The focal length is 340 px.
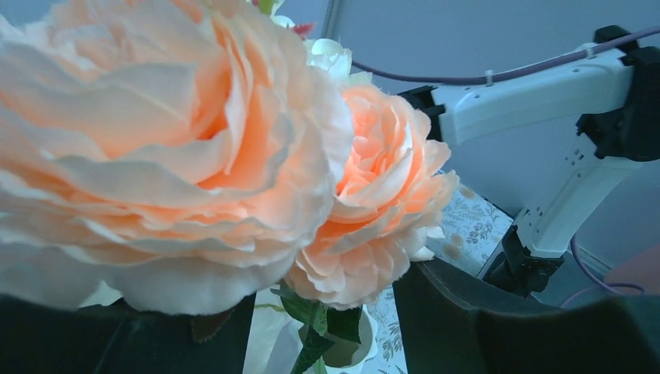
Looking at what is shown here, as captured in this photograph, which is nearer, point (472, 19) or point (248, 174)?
point (248, 174)

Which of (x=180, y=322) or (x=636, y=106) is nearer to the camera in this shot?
(x=180, y=322)

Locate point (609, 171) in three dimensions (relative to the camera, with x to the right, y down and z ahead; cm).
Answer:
(33.4, -2.2, 39.7)

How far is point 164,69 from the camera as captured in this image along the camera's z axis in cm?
5.9

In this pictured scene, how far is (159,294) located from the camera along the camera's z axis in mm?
60

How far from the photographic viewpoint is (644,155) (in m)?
0.359

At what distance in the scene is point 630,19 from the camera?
590mm

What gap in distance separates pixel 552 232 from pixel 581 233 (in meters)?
0.410

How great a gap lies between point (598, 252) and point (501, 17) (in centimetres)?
58.2

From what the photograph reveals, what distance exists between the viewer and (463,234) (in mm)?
719

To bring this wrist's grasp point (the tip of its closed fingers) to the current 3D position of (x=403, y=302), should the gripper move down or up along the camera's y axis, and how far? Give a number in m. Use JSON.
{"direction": "down", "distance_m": 0.021}

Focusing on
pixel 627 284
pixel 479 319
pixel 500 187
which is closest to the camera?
pixel 479 319

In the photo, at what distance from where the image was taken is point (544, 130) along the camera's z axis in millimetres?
750

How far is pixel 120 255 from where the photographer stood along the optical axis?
0.058 m

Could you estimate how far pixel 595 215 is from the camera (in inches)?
29.51

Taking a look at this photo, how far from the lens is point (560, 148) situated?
74.4 cm

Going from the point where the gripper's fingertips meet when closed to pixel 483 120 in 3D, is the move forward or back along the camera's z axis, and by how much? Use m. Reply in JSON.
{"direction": "forward", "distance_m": 0.213}

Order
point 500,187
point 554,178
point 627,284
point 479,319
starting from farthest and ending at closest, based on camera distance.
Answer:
point 500,187 > point 627,284 > point 554,178 > point 479,319

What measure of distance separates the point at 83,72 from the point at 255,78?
0.030 meters

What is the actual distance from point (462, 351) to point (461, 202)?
30.82 inches

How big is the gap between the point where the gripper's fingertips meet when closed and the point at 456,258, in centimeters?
58.7

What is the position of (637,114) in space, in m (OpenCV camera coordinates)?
(0.307, -0.076, 0.332)

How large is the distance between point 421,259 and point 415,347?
2.8cm

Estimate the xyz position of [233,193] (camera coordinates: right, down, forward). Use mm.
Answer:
(-18, 1, 61)

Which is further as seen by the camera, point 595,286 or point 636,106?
point 595,286

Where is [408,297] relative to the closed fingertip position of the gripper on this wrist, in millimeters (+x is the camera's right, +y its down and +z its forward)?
(28, 17, -37)

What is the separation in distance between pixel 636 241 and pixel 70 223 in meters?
0.974
